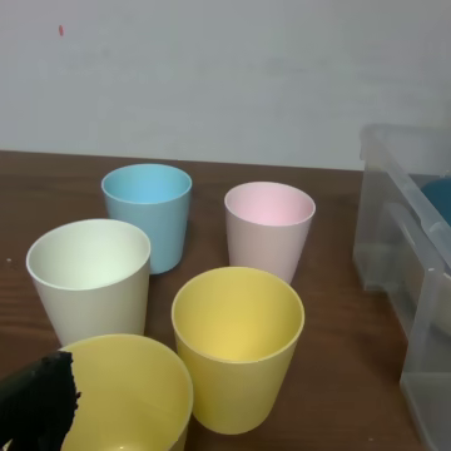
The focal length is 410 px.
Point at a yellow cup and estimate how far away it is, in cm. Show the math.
Pixel: (237, 307)
Edge pixels: (229, 268), (257, 425)
Size in the image = sqrt((257 - 229)**2 + (425 - 268)**2) = 159 px
True size ~ 10.0 cm
Distance = focal length * true size / size in the image = 410 * 10.0 / 159 = 25.8 cm
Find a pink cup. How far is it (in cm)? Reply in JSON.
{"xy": [271, 208], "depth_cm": 37.4}
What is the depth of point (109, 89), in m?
0.537
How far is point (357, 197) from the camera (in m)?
0.555
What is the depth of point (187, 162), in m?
0.598
